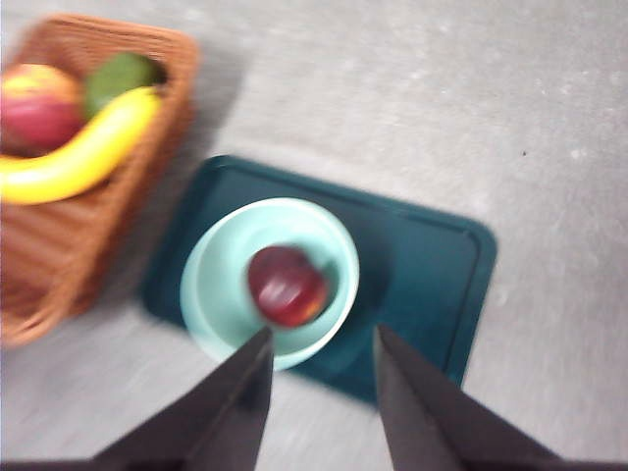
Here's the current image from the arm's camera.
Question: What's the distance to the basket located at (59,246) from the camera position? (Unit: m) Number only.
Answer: 0.404

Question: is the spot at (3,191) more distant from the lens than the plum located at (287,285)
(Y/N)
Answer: Y

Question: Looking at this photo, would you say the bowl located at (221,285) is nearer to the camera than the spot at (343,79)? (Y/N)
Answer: Y

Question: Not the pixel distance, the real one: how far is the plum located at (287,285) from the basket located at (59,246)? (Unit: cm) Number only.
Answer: 24.1

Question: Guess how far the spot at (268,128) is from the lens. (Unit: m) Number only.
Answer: 0.425

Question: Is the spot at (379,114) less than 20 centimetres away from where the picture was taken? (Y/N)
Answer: N

